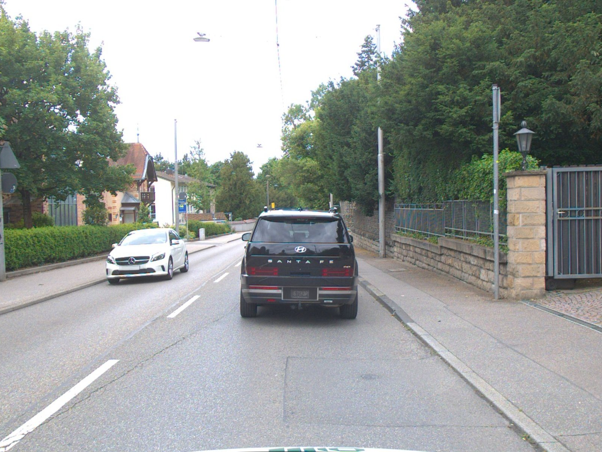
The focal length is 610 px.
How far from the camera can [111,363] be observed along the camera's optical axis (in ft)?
21.4

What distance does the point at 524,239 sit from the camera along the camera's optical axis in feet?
34.1

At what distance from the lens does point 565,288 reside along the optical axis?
1063cm

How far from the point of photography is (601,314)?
8.85 m

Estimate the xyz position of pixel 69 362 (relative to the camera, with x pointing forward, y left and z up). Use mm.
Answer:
(6638, 2551, -1433)

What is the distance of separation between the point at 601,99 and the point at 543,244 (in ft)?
14.7

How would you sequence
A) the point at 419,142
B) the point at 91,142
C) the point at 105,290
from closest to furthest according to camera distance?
the point at 419,142 → the point at 105,290 → the point at 91,142

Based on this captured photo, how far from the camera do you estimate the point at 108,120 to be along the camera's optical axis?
2820 centimetres

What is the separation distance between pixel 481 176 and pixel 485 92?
159cm

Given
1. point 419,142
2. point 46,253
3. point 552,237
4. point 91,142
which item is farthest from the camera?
point 91,142

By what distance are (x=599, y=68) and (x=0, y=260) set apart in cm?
1613

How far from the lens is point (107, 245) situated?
1161 inches

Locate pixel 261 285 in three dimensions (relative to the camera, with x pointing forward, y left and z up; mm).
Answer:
(8811, 578, -822)

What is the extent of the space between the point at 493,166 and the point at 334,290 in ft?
14.6

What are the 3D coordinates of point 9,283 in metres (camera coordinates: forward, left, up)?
(16.91, 8.20, -1.54)

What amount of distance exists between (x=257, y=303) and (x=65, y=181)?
69.5 ft

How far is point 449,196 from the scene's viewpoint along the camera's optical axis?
1496 cm

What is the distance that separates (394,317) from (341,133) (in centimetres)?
2013

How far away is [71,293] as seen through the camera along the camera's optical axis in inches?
584

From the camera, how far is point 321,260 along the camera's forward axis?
8.81 m

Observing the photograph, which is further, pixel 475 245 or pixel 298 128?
pixel 298 128

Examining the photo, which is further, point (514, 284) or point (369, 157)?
point (369, 157)

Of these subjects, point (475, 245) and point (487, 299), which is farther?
point (475, 245)
